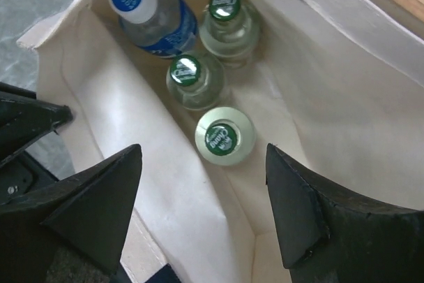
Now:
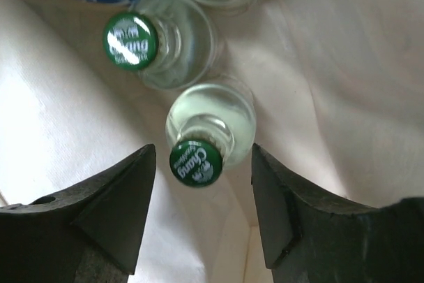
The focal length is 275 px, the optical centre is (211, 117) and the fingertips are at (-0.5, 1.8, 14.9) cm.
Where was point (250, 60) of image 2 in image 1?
[248, 100]
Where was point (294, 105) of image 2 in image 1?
[283, 132]
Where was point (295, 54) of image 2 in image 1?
[280, 95]
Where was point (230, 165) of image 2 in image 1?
[239, 157]
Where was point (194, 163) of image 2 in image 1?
[220, 138]
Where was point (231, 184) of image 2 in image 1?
[237, 197]
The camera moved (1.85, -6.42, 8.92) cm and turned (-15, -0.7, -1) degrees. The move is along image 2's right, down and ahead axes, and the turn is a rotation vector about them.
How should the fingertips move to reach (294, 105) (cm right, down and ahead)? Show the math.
Same point in image 1: (283, 132)
Lens distortion: small
With the camera's turn undone = (283, 132) rotated by (15, 0.7, 1) degrees = (288, 60)
Disparity in y = 60 − 105 = -45 px
Pixels from centre = 60 − 117 = -57 px
Depth = (focal length × move down − pixels from centre × move ahead) ÷ disparity = (275 × (-6.42) − (-57) × 8.92) ÷ (-45) = (-1765.5 − (-508.44)) ÷ (-45) = -1257.06 ÷ (-45) = 27.9 cm
Right of the camera = (x − centre x) × depth ÷ focal length = (294 − 211) × 27.9 ÷ 275 = 8.4 cm
Down from the camera = (y − centre y) × depth ÷ focal length = (105 − 117) × 27.9 ÷ 275 = -1.2 cm
Offset = (right, down, depth) − fingertips = (8.4, -1.2, 27.9) − (-0.5, 1.8, 14.9) = (8.9, -3.0, 13.0) cm
Would the fingertips close on that exact spot? no
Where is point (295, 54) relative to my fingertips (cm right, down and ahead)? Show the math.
Same point in image 1: (280, 95)
Lens distortion: small
With the camera's turn undone = (280, 95) rotated by (15, 0.7, 1) degrees = (289, 20)
Disparity in y = 20 − 54 = -34 px
Pixels from centre = 20 − 117 = -97 px
Depth = (focal length × move down − pixels from centre × move ahead) ÷ disparity = (275 × (-6.42) − (-97) × 8.92) ÷ (-34) = (-1765.5 − (-865.24)) ÷ (-34) = -900.26 ÷ (-34) = 26.5 cm
Right of the camera = (x − centre x) × depth ÷ focal length = (295 − 211) × 26.5 ÷ 275 = 8.1 cm
Down from the camera = (y − centre y) × depth ÷ focal length = (54 − 117) × 26.5 ÷ 275 = -6.1 cm
Offset = (right, down, depth) − fingertips = (8.1, -6.1, 26.5) − (-0.5, 1.8, 14.9) = (8.6, -7.9, 11.6) cm
Would the fingertips close on that exact spot? no
